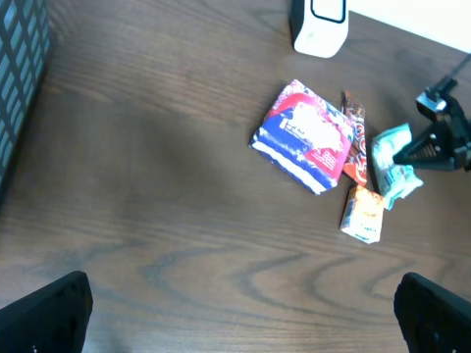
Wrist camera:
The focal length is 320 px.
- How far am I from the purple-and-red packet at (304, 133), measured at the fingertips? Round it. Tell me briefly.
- Around 39 cm, I'd say.
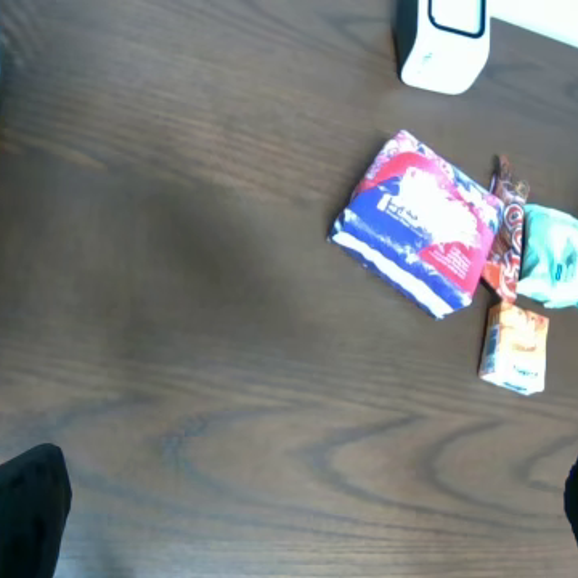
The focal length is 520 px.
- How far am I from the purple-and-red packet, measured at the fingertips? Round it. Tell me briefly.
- Around 39 cm, I'd say.
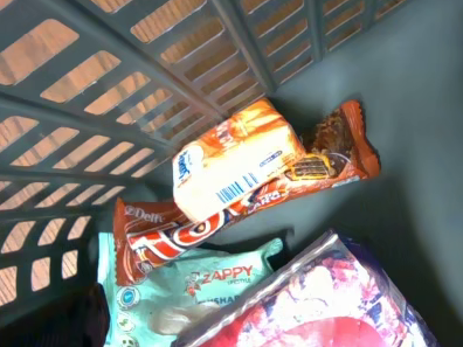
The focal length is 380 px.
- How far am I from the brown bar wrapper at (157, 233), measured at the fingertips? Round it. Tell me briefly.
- Around 14 cm, I'd say.
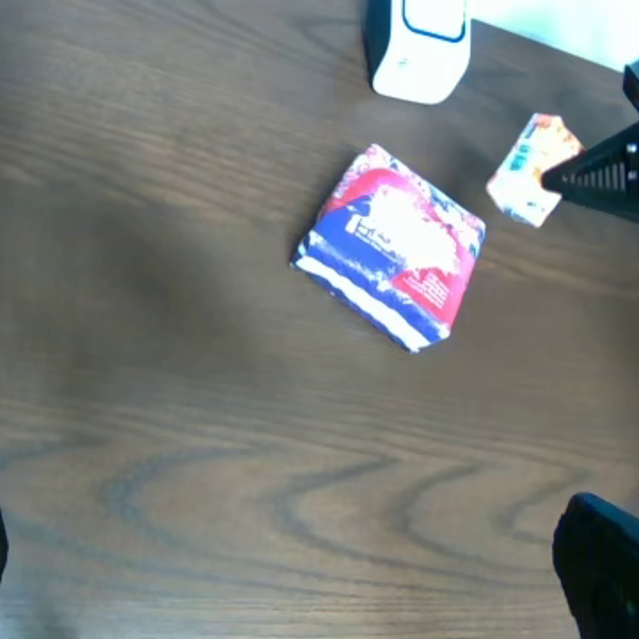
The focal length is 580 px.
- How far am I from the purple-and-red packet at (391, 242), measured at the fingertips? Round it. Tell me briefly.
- Around 39 cm, I'd say.
